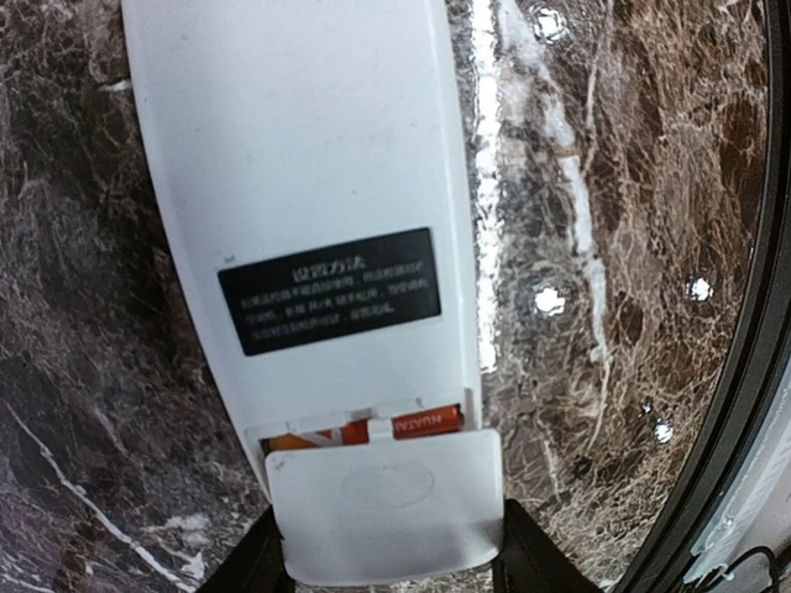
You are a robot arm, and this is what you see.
- measured depth of the dark label: 7.2 cm
- the dark label major axis length: 3.7 cm
